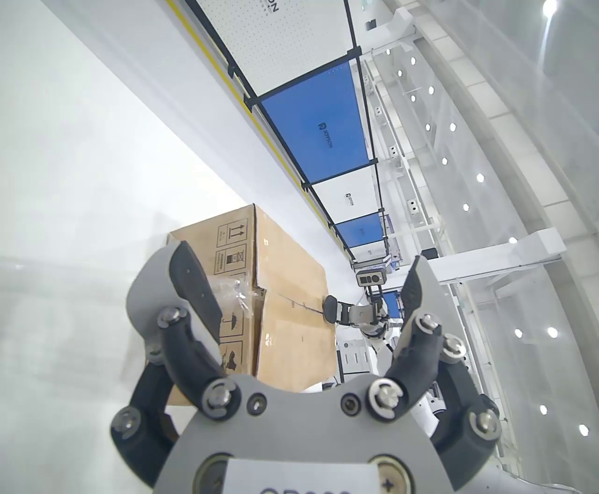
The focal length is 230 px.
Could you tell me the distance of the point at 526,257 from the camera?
4252 mm

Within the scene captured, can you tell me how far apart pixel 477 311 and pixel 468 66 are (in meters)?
6.334

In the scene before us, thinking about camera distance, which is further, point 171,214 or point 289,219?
point 289,219

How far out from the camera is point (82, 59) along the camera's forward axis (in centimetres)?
27.3

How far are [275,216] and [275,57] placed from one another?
138.9cm

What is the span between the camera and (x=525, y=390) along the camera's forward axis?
15.942 feet

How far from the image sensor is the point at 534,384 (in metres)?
4.645

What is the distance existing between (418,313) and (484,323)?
7823mm

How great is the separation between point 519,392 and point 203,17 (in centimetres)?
868.8

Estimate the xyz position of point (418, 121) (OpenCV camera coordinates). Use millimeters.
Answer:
(3386, -3757, 6508)

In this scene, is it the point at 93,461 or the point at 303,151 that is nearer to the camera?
the point at 93,461

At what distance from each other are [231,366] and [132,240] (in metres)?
0.218

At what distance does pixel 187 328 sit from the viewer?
0.074 meters

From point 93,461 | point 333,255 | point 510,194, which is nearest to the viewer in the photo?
point 93,461

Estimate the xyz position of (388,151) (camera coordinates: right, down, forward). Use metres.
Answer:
(2.399, -2.748, 6.340)

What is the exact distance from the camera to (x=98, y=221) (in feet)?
0.862

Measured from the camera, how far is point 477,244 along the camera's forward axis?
5.773 meters

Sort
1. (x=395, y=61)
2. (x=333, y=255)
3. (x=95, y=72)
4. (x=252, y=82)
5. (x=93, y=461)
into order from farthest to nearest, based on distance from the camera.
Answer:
(x=395, y=61)
(x=333, y=255)
(x=252, y=82)
(x=95, y=72)
(x=93, y=461)

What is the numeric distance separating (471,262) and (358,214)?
3027 millimetres

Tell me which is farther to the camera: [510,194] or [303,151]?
[510,194]

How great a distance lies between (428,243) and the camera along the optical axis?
20.928 feet

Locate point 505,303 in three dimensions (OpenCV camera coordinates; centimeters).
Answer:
(527.4, 149.5, 560.4)

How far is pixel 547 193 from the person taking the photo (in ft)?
13.350
